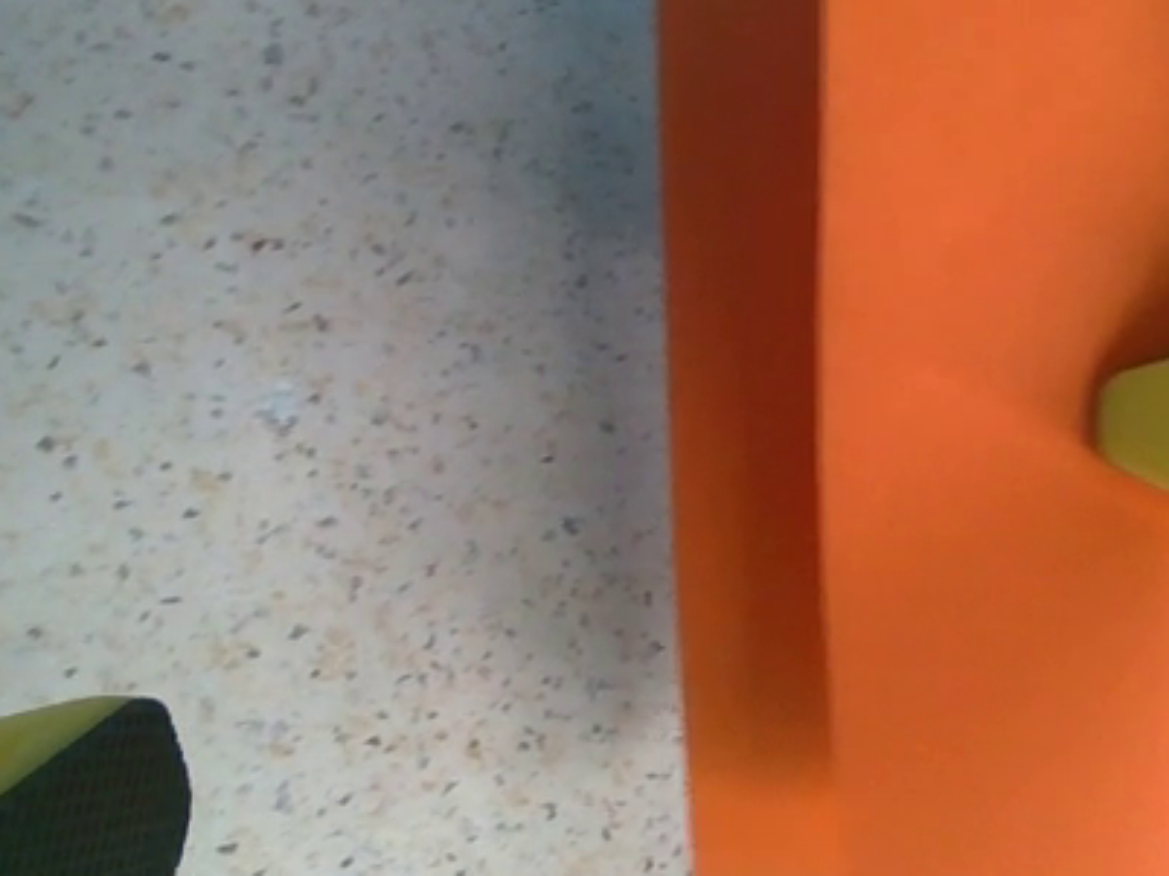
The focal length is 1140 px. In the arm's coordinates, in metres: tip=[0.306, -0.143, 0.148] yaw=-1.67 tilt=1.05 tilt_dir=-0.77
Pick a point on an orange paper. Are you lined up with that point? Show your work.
Orange paper: pixel (1027, 822)
Going straight down, the gripper lands at: (110, 699)
Offset right in the picture ~ 0.110 m
Offset up in the picture ~ -0.018 m
Picture right, in the arm's axes = (cos(yaw), sin(yaw)) = (cos(-1.67), sin(-1.67)) = (-0.099, -0.995)
Picture up, in the arm's axes = (-sin(yaw), cos(yaw)) = (0.995, -0.099)
Move = offset right * picture right + offset up * picture up = 0.110 * (-0.099, -0.995) + (-0.018) * (0.995, -0.099) = (-0.029, -0.108) m
Goal = tip + move = (0.306, -0.143) + (-0.029, -0.108) = (0.277, -0.251) m
Length of the move = sqrt((-0.029)**2 + (-0.108)**2) = 0.112 m
Lined up (within 0.02 m)? 0.112 >= 0.02, so no
